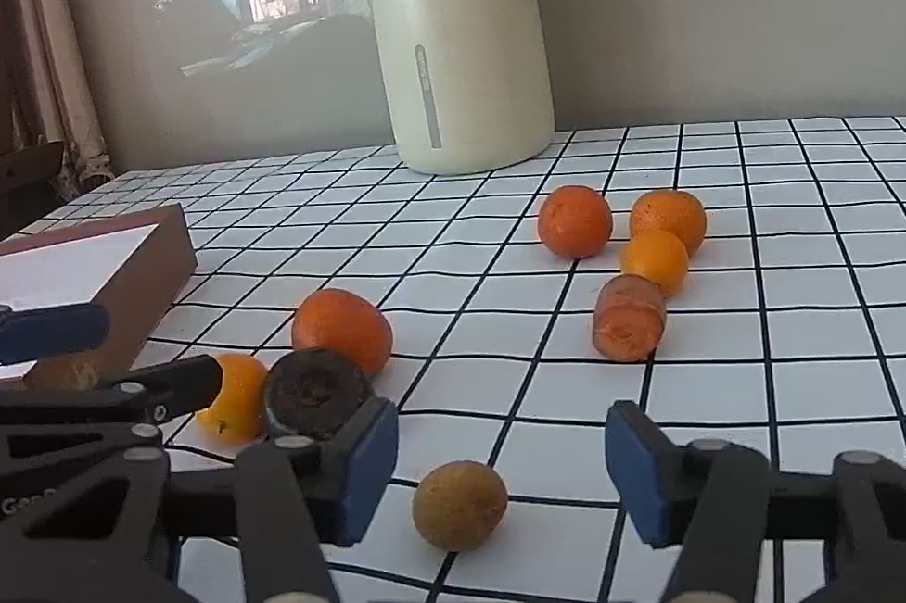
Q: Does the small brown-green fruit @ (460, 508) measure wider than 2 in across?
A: No
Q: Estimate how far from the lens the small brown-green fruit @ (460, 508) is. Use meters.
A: The depth is 0.18 m.
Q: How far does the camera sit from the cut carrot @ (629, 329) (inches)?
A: Roughly 10 in.
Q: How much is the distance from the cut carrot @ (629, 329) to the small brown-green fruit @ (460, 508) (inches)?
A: About 4 in apart.
